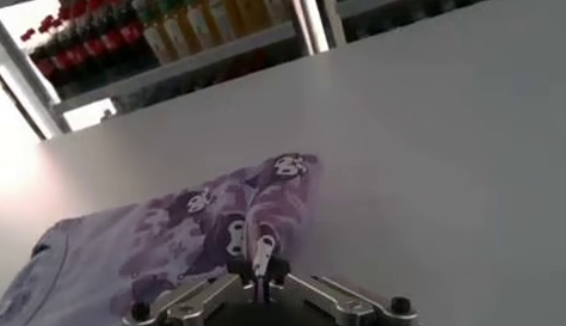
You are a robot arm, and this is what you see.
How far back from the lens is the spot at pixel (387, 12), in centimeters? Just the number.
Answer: 112.7
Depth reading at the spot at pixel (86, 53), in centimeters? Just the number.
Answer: 115.1
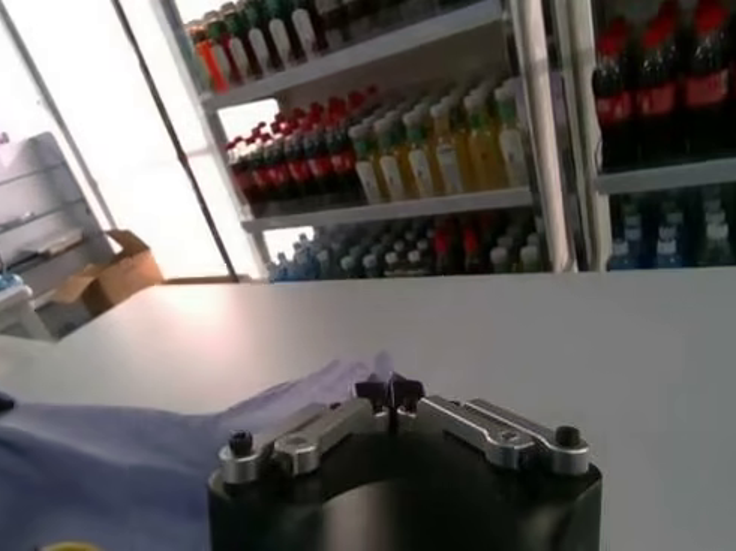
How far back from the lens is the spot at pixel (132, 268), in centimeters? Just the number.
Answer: 262.8
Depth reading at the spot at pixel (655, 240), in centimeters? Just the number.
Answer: 98.6
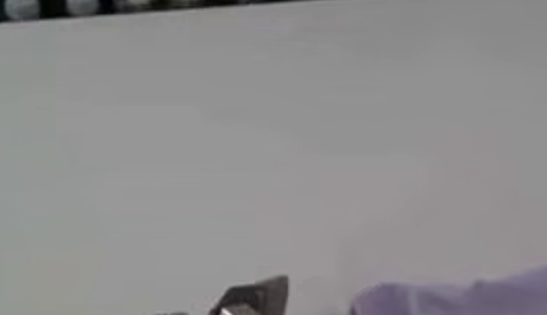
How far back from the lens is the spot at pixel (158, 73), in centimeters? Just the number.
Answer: 36.9
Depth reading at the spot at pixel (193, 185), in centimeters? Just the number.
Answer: 30.0
